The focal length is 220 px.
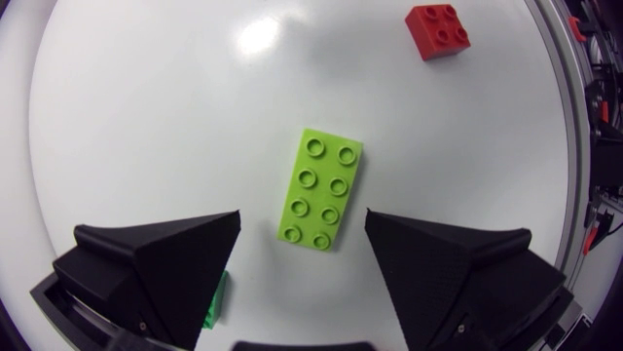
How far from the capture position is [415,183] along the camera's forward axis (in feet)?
0.409

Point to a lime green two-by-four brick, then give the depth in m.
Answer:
(320, 188), 0.118 m

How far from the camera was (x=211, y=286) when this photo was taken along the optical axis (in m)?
0.077

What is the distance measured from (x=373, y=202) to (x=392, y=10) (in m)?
0.127

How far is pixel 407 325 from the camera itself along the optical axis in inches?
2.52

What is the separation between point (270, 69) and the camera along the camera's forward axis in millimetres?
127

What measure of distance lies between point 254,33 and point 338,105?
0.072m

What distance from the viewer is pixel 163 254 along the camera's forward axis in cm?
5.0

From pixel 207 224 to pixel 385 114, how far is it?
110 mm

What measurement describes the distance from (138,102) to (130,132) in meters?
0.025

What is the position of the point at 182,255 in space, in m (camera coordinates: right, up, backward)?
(-0.038, -0.031, -0.059)

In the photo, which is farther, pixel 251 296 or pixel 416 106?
pixel 251 296

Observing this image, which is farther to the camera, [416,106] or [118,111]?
[118,111]

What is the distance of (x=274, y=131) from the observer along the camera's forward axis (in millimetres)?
130

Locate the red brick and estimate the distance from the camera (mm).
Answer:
(438, 30), 93 mm

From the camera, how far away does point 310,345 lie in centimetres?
14.4

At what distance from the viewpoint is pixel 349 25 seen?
119 millimetres

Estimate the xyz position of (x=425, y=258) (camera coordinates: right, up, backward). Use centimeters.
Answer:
(4.3, -3.4, -6.1)
